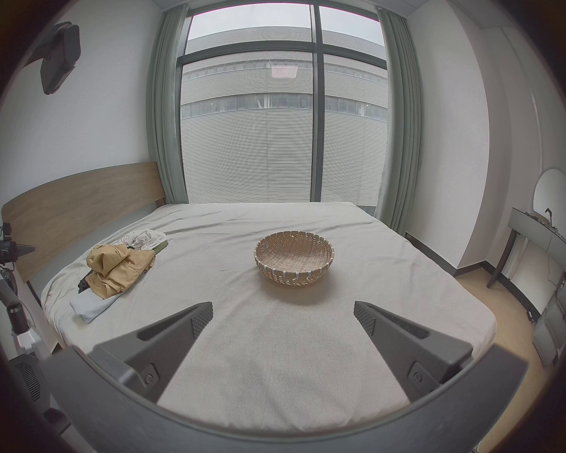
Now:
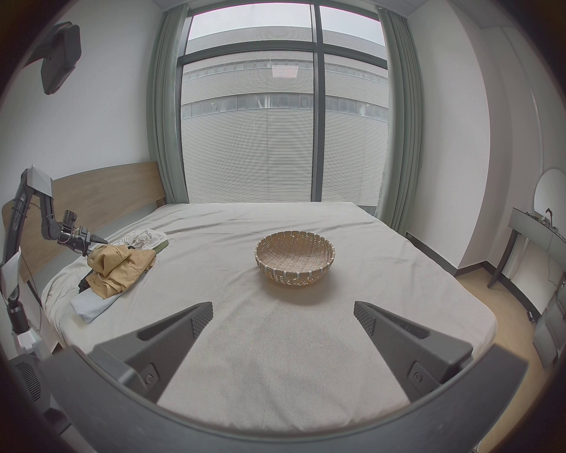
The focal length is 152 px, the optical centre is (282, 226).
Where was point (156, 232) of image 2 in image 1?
[155, 233]
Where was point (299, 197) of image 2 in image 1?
[298, 197]
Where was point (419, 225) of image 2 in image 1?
[418, 225]
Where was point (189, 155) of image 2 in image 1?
[189, 155]
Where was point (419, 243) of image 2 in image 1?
[418, 243]
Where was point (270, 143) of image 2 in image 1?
[269, 143]
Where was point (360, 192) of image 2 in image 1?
[359, 192]
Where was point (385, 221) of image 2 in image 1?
[384, 221]
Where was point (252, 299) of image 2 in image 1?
[252, 299]
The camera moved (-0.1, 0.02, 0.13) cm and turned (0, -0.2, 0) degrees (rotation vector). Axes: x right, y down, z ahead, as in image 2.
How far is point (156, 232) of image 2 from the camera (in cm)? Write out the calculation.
In image 1: (155, 233)
Lens distortion: too large to triangulate
Depth by eye ≈ 67.8 cm
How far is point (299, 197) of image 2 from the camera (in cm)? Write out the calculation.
In image 1: (298, 197)
Lens distortion: small
Without the rotation = (298, 197) rotated by (0, 0.2, 0) degrees = (299, 197)
Disparity in x = 299 - 299 = 0 px, too small to triangulate
Depth by eye ≈ 160.1 cm
